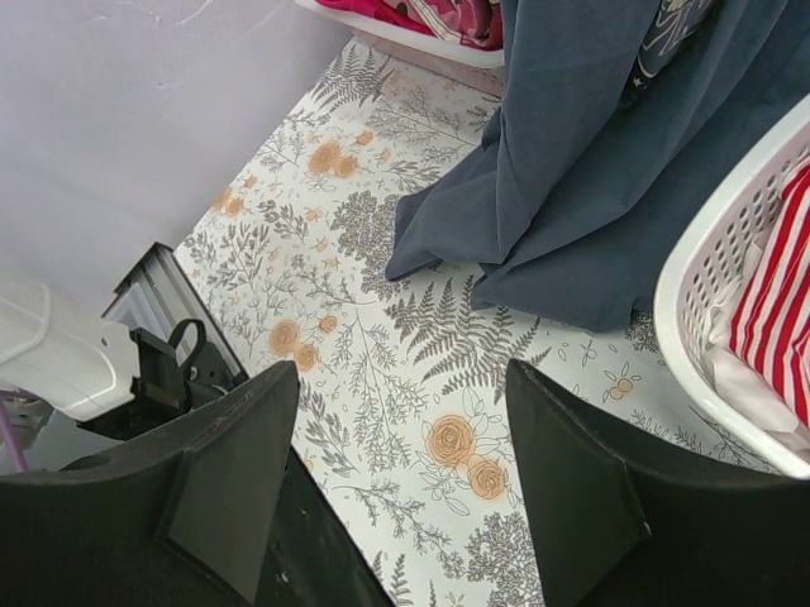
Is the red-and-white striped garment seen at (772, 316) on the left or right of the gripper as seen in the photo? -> right
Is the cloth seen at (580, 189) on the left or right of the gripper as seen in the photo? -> right
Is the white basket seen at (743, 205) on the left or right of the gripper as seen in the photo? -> right
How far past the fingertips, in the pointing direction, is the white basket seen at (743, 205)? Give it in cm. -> 14.0 centimeters
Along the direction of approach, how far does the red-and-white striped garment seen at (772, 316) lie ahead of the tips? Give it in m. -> 0.090 meters
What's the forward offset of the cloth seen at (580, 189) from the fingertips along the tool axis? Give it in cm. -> 18.1 centimeters
